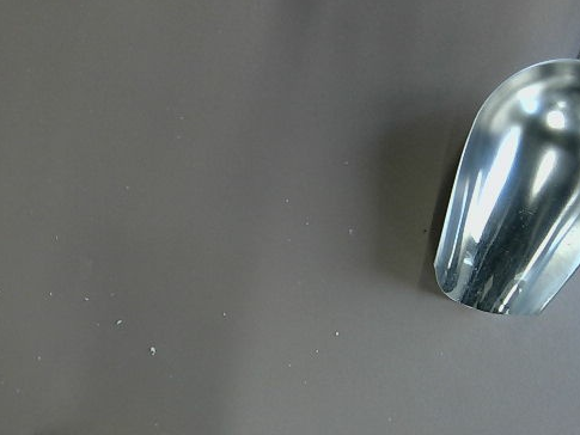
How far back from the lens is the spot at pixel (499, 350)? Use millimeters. Around 336 mm
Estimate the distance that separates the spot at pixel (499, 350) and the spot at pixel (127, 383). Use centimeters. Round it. Around 23 cm
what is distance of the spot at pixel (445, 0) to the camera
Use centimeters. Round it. Around 35 cm
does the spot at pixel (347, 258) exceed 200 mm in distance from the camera Yes
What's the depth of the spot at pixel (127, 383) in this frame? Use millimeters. Around 334 mm
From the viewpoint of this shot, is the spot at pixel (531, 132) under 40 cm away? Yes
